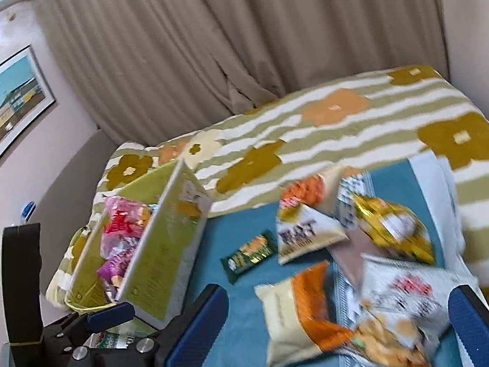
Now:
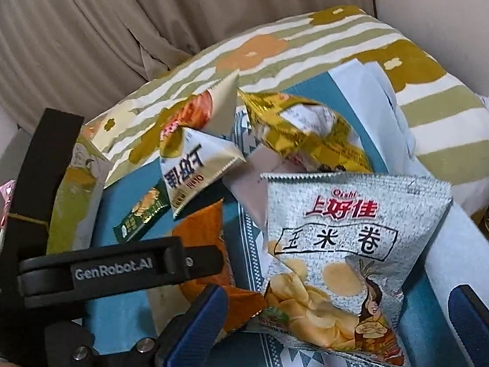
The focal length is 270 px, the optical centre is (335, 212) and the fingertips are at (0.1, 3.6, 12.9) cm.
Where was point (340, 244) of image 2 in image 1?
[408, 308]
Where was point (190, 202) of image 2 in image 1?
[299, 256]
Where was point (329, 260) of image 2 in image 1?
[400, 316]
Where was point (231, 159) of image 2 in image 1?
[337, 234]
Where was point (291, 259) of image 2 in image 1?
[377, 312]
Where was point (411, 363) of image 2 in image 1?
out of view
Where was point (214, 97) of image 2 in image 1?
[325, 184]
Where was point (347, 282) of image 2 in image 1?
[408, 330]
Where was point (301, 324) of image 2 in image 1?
[374, 351]
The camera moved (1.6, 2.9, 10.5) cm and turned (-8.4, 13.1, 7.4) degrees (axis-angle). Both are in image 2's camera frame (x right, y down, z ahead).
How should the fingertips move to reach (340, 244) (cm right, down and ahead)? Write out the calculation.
Match in image 1: (408, 308)
Lens distortion: too large to triangulate
Estimated depth ≈ 13.9 cm
Right of the camera = (x - centre x) · depth / focal length = (340 - 335) · 13.9 / 270 = 0.3 cm
Down from the camera = (y - centre y) · depth / focal length = (244 - 212) · 13.9 / 270 = 1.6 cm
From the fingertips = (right, down, depth) - fingertips = (0.3, 1.6, 13.9) - (0.1, 3.6, 12.9) = (0.2, -2.0, 1.0) cm
Would closing now pinch that exact spot? maybe
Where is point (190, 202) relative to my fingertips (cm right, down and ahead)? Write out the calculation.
Match in image 1: (299, 256)
Lens distortion: too large to triangulate
Estimated depth ≈ 24.8 cm
Right of the camera ≈ -15.0 cm
Down from the camera ≈ -1.1 cm
From the fingertips = (right, down, depth) - fingertips = (-15.0, -1.1, 24.8) - (0.1, 3.6, 12.9) = (-15.1, -4.7, 11.9) cm
Would closing now pinch that exact spot? no
